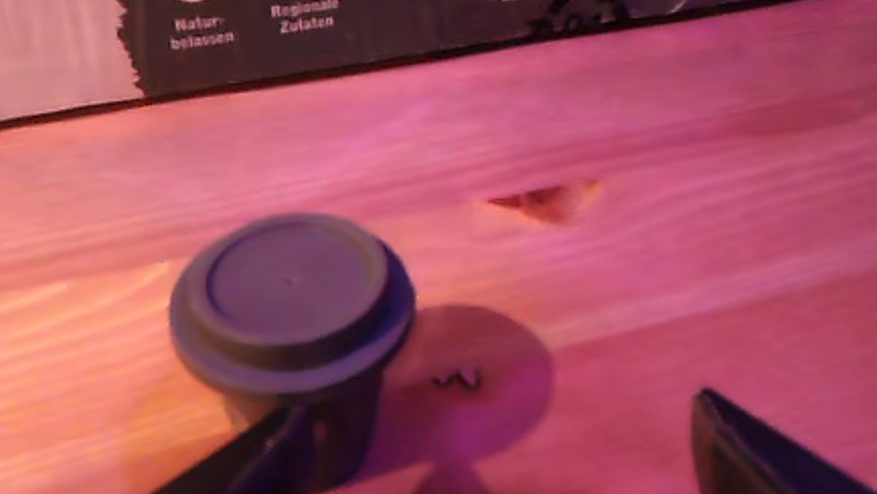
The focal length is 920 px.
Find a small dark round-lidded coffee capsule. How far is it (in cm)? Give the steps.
Pixel: (290, 312)
Edges: (233, 411), (381, 243)
Span in the image = √((381 − 233)² + (411 − 243)²) = 224 px
Real span ≈ 3.2 cm
Distance = focal length × real span ÷ span in the image = 920 × 3.2 ÷ 224 = 13.1 cm
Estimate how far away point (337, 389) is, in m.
0.128
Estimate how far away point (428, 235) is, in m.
0.205
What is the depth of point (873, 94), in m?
0.256
